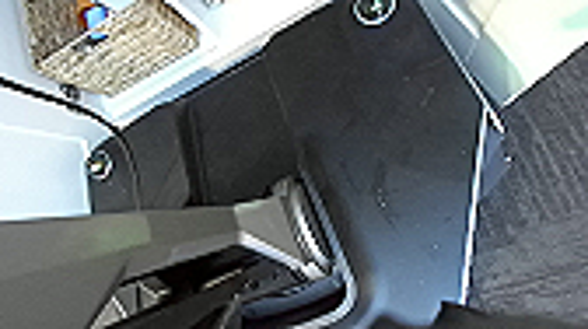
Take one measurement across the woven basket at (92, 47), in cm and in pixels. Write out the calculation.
Actual size ≈ 35.1 cm
Edge pixels: (33, 47), (194, 47)
Size in pixels = 194 - 33 = 161 px
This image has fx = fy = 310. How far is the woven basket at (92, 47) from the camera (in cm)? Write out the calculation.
Distance = focal length × actual size / size in pixels = 310 × 35.1 / 161 = 67.6 cm
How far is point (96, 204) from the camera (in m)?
0.567
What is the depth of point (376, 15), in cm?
42.1
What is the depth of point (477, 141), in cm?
35.4
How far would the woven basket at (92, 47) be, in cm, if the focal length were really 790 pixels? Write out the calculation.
Distance = focal length × actual size / size in pixels = 790 × 35.1 / 161 = 172.2 cm
